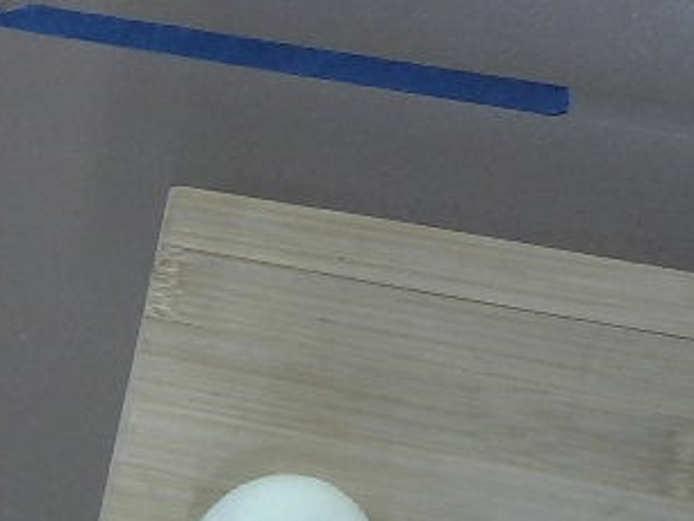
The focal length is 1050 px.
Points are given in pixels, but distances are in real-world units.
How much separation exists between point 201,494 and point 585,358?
0.12 meters

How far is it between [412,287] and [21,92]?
150 millimetres

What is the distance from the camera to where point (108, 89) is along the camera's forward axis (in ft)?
1.16

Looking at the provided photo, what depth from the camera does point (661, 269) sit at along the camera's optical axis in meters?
0.31

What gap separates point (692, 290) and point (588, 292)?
3.0 cm

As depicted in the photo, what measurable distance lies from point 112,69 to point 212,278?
8.4 centimetres

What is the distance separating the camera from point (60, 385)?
1.131ft

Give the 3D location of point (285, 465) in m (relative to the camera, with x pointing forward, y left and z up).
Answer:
(0.316, 0.018, -0.061)

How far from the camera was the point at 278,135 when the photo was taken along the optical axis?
0.34 m

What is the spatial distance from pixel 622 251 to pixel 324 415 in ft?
0.34

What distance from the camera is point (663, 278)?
0.31 metres

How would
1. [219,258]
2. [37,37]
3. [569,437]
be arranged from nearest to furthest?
[569,437]
[219,258]
[37,37]

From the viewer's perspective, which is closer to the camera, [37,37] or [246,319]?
[246,319]

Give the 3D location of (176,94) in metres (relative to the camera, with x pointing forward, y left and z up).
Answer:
(0.350, 0.057, 0.055)

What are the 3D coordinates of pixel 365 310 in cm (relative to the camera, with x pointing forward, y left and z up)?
(31.8, -0.6, -1.5)

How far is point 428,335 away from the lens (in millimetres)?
315

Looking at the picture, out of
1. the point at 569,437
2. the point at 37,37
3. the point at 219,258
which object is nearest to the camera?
the point at 569,437

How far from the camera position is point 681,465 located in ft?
0.99

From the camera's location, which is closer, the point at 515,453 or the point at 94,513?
the point at 515,453

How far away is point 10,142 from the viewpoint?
35.6cm

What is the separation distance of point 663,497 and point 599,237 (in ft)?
0.26

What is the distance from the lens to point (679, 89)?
328 millimetres

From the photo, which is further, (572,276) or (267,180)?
(267,180)
